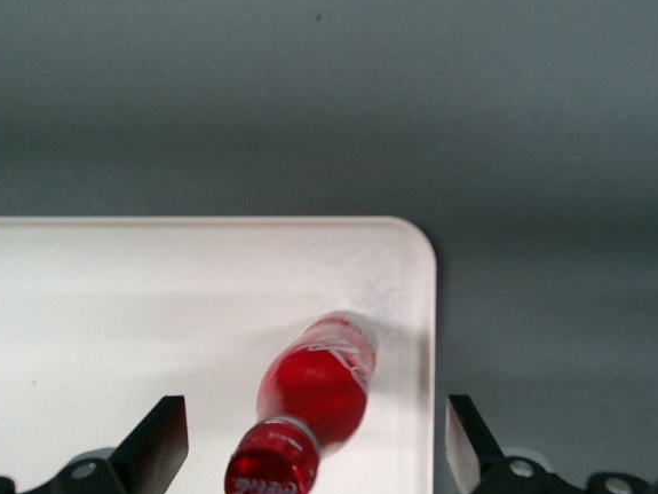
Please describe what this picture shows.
The picture shows a red bottle with white lettering lying on a pale, round-cornered tray against a dark grey surface, with two black gripper jaws visible at the lower edge.

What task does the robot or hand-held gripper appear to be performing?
The open gripper appears to be positioned to pick up or release a bottle on a tray.

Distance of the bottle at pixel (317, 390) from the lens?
~19.6 cm

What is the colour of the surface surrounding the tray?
The surface surrounding the tray is dark grey with a slight bluish-green tint.

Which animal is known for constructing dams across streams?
The beaver is known for constructing dams across streams.

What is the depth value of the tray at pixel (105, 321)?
~33.8 cm

